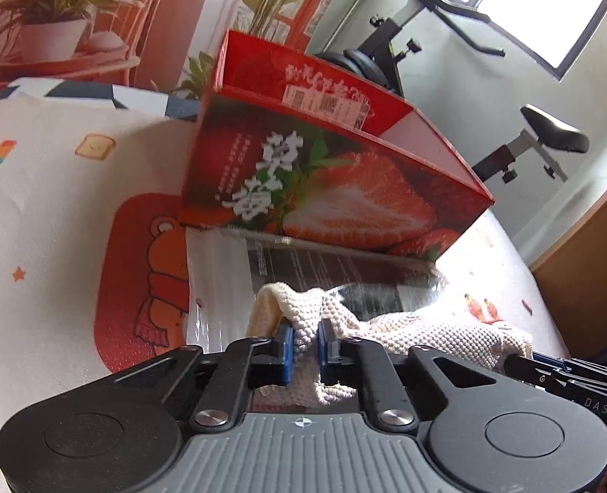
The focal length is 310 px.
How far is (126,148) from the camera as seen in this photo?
292 mm

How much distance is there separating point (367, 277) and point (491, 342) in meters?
0.130

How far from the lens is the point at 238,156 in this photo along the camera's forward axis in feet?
0.724

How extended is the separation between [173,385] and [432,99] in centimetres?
135.6

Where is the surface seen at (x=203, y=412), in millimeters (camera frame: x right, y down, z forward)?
(-22, 37, 60)

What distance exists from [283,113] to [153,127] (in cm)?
22.3

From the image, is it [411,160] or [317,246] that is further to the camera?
[317,246]

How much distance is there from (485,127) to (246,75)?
1.024 metres

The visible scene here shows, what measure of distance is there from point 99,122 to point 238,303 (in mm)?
285

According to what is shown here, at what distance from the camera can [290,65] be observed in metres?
0.370

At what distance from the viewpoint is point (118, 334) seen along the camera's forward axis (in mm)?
179

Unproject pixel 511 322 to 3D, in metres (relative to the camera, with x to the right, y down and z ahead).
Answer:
(0.329, 0.119, 0.408)

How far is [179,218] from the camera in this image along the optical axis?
258 millimetres

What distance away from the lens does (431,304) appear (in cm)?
29.9

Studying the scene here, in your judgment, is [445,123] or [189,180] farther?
[445,123]

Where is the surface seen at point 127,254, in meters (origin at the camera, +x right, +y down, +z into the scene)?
(-0.138, 0.006, 0.220)

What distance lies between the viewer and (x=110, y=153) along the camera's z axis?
27.7 centimetres

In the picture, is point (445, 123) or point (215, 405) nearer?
point (215, 405)

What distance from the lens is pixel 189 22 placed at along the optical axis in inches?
21.25

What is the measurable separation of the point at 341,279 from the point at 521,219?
114.0 cm

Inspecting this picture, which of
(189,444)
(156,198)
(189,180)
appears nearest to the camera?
(189,444)

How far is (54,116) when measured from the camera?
0.269m

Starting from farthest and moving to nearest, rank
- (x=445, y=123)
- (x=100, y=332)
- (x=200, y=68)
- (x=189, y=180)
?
(x=445, y=123), (x=200, y=68), (x=189, y=180), (x=100, y=332)
